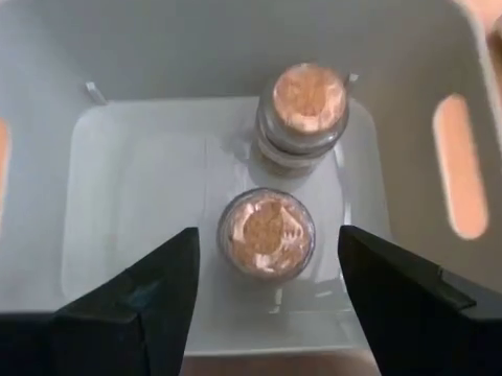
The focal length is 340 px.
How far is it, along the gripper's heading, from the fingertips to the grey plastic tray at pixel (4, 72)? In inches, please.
Approximately 2.0 inches
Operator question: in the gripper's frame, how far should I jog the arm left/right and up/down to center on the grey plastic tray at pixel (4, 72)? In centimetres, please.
10.6 centimetres to the left and 5.1 centimetres up
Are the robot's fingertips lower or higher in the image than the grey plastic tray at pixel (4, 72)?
Lower
